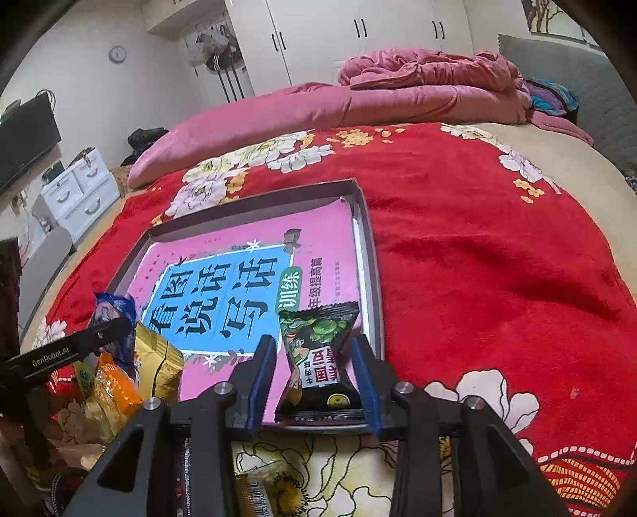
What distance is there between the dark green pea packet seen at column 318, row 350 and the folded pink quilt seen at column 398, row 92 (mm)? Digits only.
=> 654
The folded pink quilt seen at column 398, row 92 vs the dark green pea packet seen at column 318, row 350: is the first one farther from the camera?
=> Yes.
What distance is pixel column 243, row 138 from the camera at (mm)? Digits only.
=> 517
